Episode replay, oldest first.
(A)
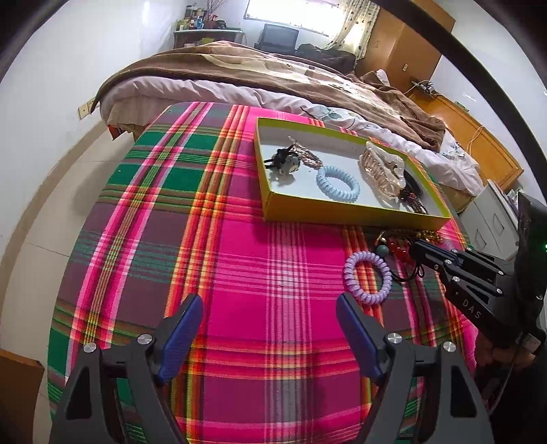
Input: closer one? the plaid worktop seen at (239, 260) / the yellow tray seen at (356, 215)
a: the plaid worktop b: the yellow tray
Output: a
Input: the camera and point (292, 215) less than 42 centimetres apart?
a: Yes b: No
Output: a
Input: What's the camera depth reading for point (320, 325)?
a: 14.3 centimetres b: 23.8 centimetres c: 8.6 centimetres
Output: a
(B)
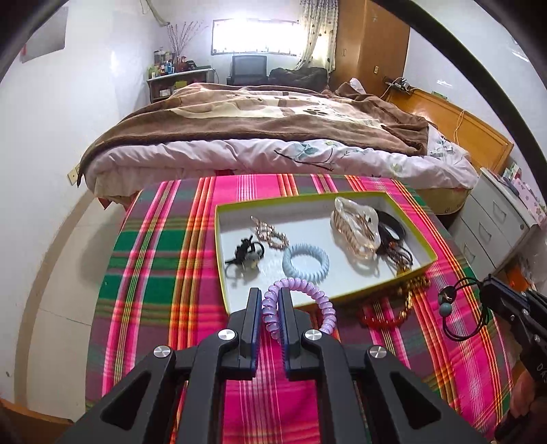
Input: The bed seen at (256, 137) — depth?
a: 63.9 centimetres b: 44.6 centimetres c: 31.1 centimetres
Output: a
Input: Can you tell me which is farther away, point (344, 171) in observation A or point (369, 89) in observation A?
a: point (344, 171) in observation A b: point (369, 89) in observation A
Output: b
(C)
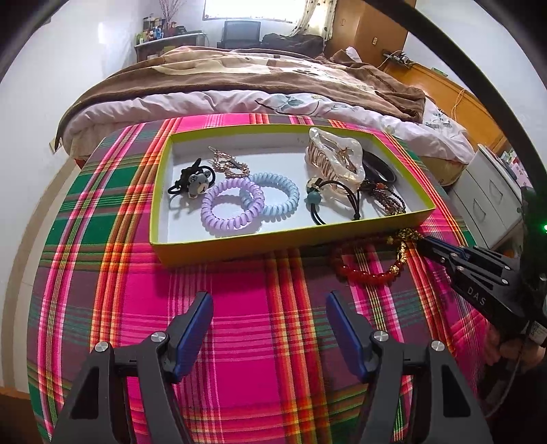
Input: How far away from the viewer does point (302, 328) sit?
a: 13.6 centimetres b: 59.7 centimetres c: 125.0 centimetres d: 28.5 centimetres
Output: a
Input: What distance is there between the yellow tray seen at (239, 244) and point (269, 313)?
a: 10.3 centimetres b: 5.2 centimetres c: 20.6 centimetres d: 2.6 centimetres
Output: b
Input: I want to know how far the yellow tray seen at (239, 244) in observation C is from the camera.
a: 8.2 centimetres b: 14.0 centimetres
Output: b
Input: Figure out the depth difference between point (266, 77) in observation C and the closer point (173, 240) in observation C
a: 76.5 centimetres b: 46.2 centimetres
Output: b
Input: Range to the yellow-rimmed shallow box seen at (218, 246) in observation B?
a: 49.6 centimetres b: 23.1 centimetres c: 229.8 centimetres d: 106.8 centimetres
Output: b
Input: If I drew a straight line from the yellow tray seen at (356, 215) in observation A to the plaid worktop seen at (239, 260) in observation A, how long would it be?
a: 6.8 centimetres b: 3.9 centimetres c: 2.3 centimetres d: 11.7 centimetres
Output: d
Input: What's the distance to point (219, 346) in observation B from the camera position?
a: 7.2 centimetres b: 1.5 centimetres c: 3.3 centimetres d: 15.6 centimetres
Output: a
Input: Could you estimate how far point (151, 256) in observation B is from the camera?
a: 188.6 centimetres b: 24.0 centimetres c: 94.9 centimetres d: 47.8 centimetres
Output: b
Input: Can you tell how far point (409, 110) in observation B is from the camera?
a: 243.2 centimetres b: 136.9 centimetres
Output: b
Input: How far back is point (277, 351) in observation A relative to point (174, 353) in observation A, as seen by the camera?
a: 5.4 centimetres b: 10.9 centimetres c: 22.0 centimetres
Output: a
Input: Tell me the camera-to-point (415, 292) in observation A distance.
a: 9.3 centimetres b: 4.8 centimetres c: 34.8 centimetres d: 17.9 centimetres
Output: d
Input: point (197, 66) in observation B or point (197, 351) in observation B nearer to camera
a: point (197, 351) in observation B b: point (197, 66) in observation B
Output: a
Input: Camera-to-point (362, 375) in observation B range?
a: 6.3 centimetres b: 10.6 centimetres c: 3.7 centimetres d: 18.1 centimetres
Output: a
